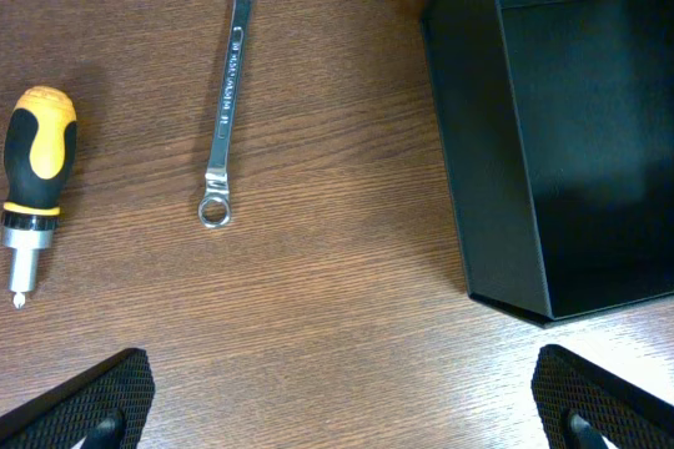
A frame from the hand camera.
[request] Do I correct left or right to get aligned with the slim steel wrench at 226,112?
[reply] Left for the slim steel wrench at 226,112.
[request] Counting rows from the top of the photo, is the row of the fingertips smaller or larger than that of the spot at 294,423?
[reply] The row number is smaller for the fingertips.
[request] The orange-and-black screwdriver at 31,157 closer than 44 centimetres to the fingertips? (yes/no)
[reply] Yes
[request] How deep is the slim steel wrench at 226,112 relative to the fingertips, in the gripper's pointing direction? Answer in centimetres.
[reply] 16.4 centimetres or so.
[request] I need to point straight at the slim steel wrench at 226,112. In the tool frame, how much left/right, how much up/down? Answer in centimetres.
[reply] Go 6.7 centimetres to the left and 2.8 centimetres up.
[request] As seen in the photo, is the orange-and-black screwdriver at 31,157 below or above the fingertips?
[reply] The orange-and-black screwdriver at 31,157 appears above the fingertips in the photo.
